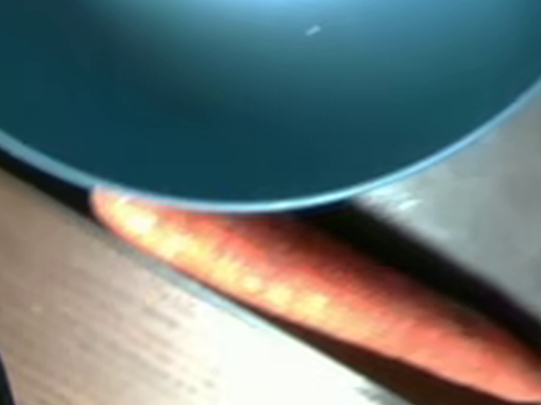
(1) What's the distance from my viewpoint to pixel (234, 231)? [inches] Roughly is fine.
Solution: 9 inches
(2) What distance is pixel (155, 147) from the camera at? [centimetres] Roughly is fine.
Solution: 20 centimetres
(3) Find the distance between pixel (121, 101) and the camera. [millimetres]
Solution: 209 millimetres
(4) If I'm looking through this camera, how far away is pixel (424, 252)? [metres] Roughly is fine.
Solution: 0.23 metres
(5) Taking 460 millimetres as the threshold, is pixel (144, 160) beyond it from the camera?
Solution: no
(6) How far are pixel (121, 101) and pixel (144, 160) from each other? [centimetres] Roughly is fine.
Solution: 2 centimetres
